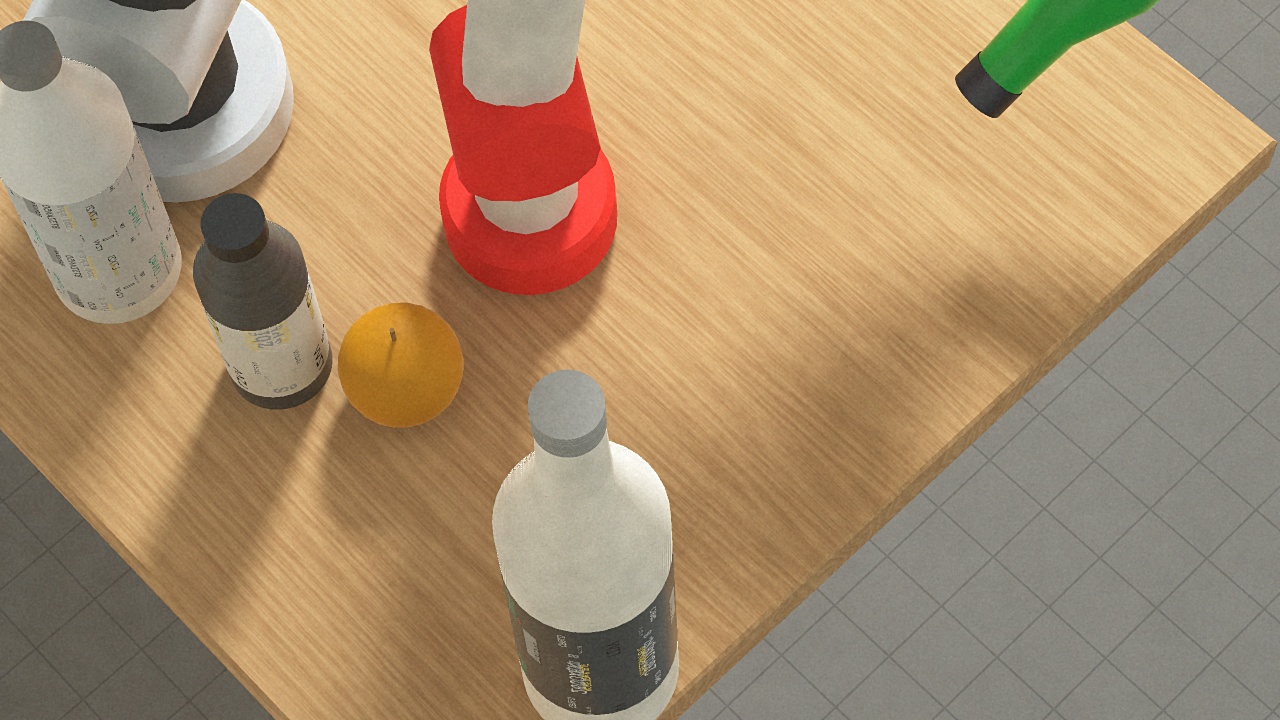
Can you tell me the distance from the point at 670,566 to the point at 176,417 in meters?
0.328

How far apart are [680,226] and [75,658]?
0.796 m

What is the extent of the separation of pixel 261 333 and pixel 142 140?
0.168 meters

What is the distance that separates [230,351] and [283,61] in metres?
0.186

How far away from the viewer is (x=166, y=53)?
4.368 feet

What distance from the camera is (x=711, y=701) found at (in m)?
2.006

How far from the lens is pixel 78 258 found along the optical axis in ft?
4.462

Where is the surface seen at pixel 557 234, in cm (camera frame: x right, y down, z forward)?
(-4.2, -6.4, 140.0)

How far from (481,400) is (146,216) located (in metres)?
0.191

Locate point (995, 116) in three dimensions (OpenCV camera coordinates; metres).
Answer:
(0.178, -0.122, 1.377)

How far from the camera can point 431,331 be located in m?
1.358

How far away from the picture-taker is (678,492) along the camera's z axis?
1373 millimetres

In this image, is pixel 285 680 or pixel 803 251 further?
pixel 803 251

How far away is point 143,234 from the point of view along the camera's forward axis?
1.370m

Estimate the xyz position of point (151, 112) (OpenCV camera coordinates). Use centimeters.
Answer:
(-24.5, -12.4, 138.2)

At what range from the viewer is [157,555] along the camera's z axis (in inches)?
53.83

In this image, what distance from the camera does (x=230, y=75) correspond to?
143.3 cm

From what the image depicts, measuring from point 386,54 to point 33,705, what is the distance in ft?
2.436

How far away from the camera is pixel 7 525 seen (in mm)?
2084
